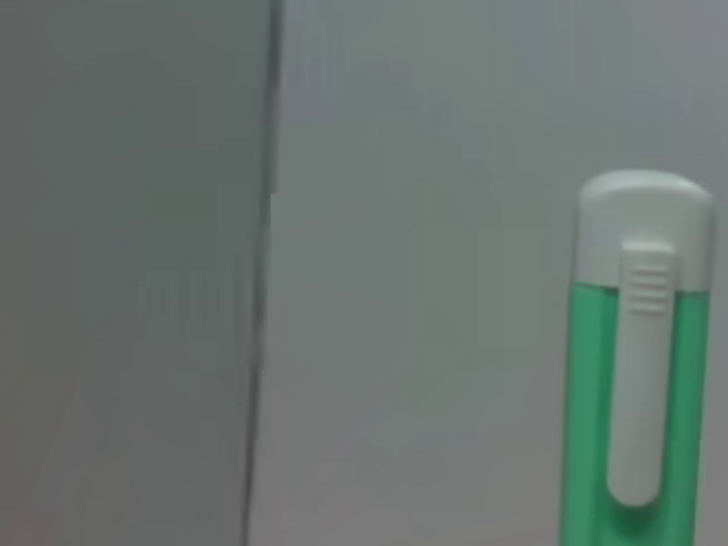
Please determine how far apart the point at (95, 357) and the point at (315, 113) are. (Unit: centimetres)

about 21.2 cm

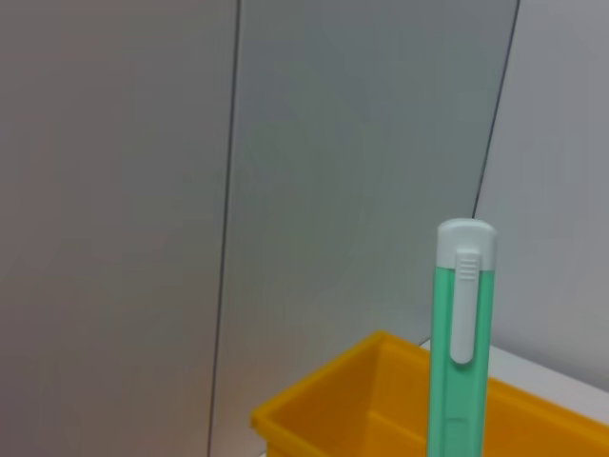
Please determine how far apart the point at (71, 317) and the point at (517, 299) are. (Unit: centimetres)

about 52.5 cm

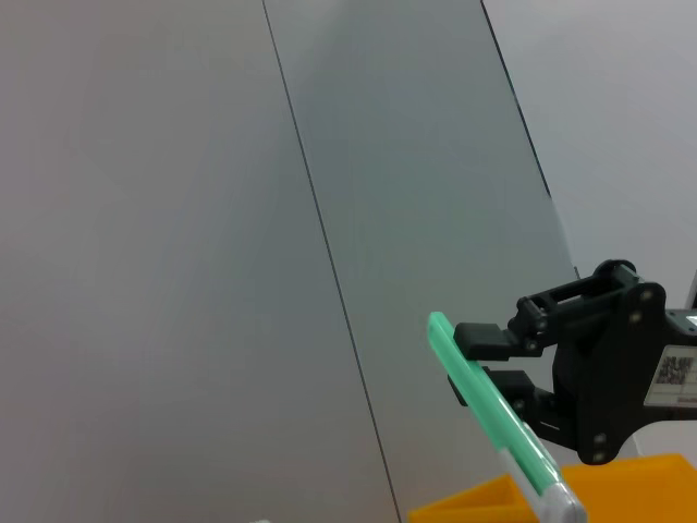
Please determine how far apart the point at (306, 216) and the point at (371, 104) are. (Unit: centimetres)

about 20.3 cm

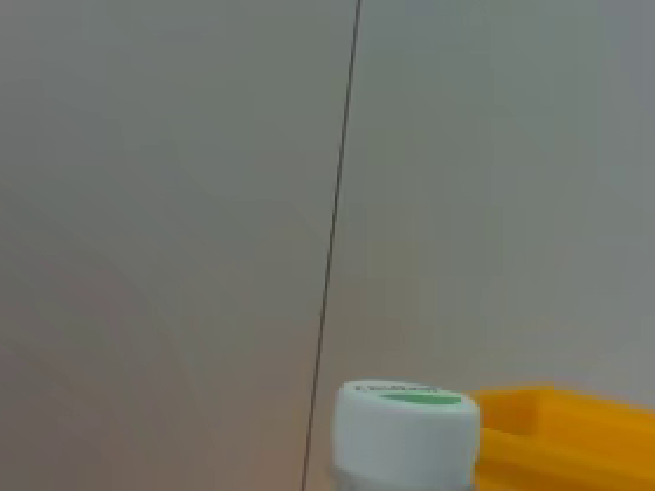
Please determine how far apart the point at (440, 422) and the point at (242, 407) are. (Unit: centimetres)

about 37.0 cm

